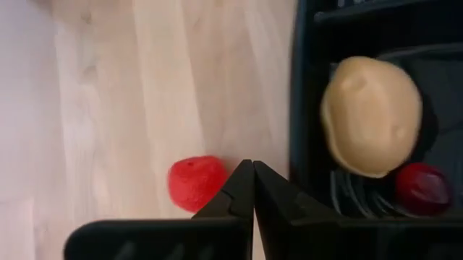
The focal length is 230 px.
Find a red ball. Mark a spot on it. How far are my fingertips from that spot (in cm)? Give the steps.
Where the fingertips would meet: pixel (255, 172), depth ≈ 11.0 cm
Red ball: pixel (197, 178), depth ≈ 13.6 cm
Forward = object depth − fingertip depth = 13.6 − 11.0 = 2.6 cm
Right of the fingertips ≈ -3.1 cm
Down from the fingertips ≈ 0.8 cm
Total distance = √(forward² + right² + down²) = √(2.6² + (-3.1)² + 0.8²) = 4.1 cm
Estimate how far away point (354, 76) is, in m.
0.102
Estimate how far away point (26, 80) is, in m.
0.246
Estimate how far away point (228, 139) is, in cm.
16.4
